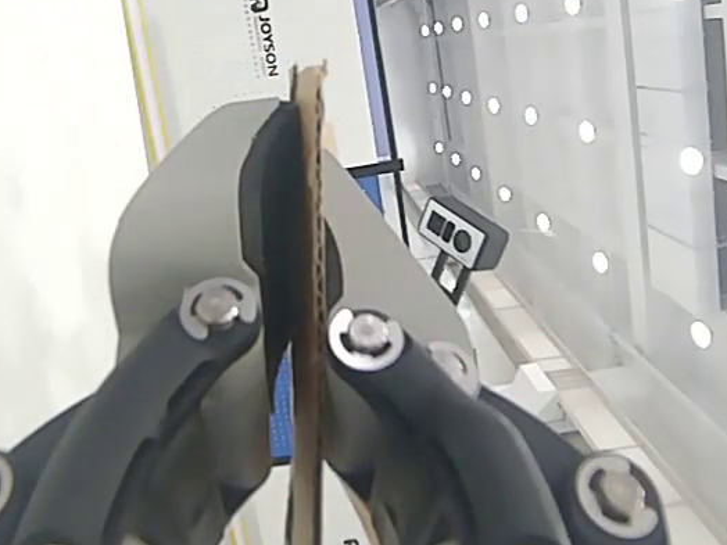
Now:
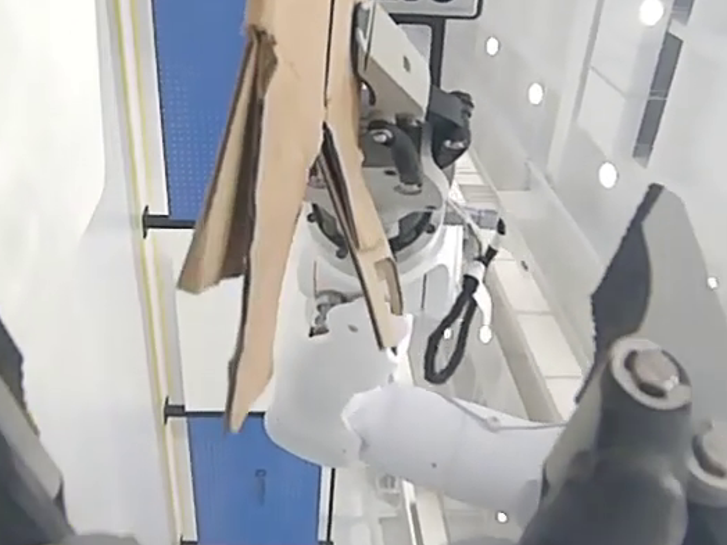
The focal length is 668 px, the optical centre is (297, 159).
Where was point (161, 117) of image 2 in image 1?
hidden
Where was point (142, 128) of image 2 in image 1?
hidden
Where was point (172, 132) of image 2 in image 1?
hidden
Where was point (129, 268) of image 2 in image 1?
hidden
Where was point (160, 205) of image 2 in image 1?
hidden
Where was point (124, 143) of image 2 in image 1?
hidden
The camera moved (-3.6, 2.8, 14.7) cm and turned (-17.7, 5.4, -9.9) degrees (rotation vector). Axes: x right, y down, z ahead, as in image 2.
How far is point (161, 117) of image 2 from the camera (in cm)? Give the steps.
Same point in image 1: hidden, so can't triangulate
Depth ≈ 346.7 cm
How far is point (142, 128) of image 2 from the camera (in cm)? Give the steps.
Same point in image 1: hidden, so can't triangulate
Depth ≈ 348.8 cm
